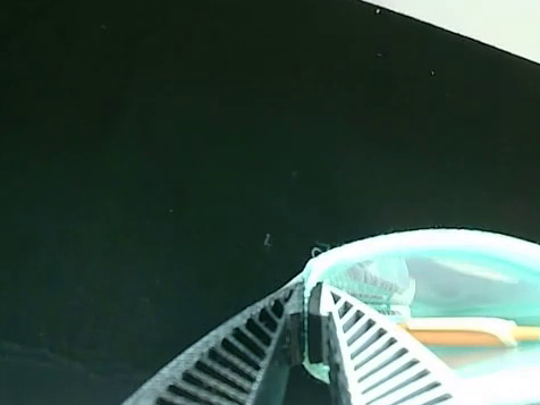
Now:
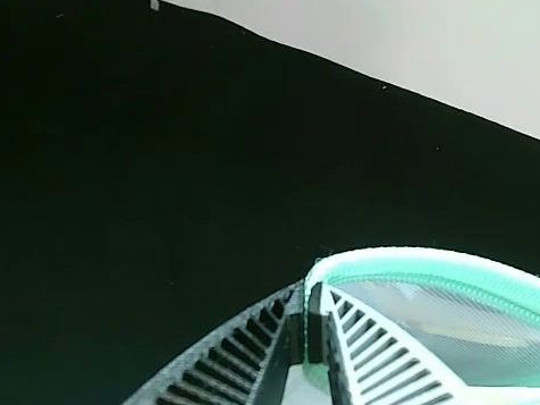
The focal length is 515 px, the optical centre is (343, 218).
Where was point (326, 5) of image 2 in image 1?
out of view
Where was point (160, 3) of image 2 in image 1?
out of view
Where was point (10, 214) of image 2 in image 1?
out of view
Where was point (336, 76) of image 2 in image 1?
[330, 3]
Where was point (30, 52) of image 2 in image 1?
out of view
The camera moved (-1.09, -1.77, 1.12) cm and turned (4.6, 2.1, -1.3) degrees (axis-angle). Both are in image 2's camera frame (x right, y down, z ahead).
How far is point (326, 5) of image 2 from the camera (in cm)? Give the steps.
Match in image 1: out of view, so can't triangulate
Estimated depth ≈ 28.6 cm
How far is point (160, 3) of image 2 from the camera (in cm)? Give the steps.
Match in image 1: out of view, so can't triangulate
Estimated depth ≈ 26.3 cm
